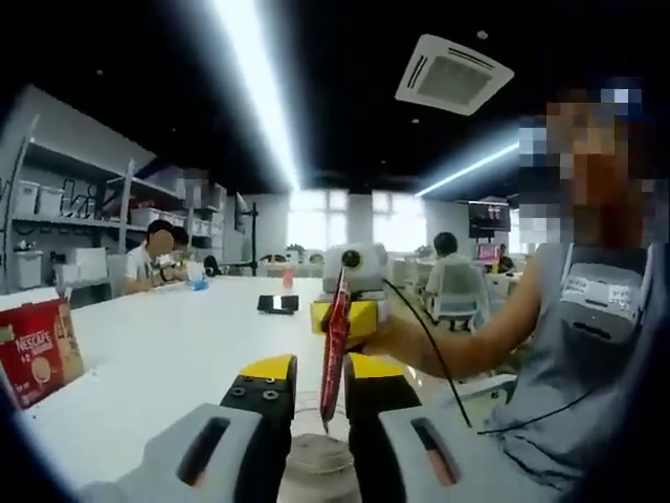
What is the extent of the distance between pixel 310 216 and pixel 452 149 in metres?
3.284

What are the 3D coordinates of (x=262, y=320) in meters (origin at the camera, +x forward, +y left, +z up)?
(0.756, 0.244, -0.241)

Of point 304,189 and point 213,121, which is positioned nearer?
point 213,121

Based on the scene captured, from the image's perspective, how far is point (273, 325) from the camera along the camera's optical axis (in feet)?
2.311

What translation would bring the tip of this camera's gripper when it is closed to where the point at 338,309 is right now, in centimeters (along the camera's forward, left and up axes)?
(3.6, -1.0, 0.9)

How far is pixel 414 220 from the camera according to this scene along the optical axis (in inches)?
196.33

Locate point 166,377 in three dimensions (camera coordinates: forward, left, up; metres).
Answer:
(0.306, 0.330, -0.252)

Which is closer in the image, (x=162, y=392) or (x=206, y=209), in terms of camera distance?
(x=162, y=392)

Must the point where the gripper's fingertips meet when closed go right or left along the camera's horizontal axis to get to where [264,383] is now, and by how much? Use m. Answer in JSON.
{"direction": "left", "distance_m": 0.023}

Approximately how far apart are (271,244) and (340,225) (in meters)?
1.604

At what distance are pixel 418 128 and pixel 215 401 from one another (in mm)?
3315

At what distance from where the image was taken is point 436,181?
4354 mm

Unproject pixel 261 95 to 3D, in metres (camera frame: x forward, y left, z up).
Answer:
(1.733, 0.683, 1.586)

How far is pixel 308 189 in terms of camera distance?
492.8cm

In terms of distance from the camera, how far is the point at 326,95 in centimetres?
200.3

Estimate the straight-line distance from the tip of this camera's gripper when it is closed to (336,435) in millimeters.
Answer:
229

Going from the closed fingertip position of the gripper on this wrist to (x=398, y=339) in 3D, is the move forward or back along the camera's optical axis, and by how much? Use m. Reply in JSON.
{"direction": "forward", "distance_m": 0.174}

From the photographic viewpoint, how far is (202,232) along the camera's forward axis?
3.481 m

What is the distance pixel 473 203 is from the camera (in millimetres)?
2252

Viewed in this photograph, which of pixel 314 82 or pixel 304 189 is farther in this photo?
pixel 304 189

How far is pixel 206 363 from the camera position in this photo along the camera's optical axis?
0.406 m

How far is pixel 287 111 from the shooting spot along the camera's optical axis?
2.292 metres

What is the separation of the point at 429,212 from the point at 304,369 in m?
5.383

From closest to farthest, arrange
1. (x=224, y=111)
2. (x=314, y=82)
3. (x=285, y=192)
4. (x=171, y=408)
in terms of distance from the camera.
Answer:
(x=171, y=408)
(x=314, y=82)
(x=224, y=111)
(x=285, y=192)

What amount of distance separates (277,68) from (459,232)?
5283 mm

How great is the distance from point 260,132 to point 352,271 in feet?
10.445

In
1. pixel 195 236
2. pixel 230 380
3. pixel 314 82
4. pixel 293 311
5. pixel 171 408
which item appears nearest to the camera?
pixel 171 408
